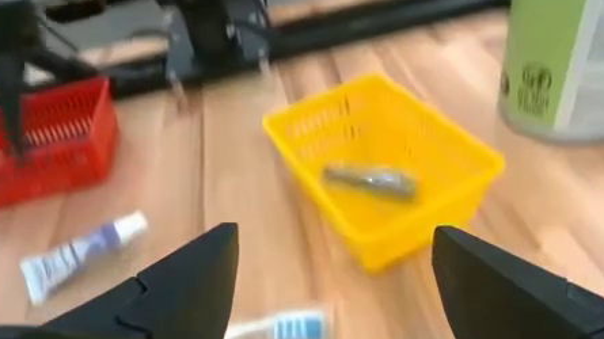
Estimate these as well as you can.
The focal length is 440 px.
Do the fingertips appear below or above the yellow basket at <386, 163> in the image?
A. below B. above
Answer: A. below
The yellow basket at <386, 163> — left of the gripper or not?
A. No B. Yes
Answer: A. No
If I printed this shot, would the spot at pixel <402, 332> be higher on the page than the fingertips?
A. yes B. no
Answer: B. no
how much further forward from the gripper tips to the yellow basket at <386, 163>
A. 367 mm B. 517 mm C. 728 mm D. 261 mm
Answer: D. 261 mm
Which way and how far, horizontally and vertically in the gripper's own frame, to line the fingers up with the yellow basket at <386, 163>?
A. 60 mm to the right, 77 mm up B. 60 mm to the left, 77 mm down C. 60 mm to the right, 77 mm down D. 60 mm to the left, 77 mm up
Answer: C. 60 mm to the right, 77 mm down
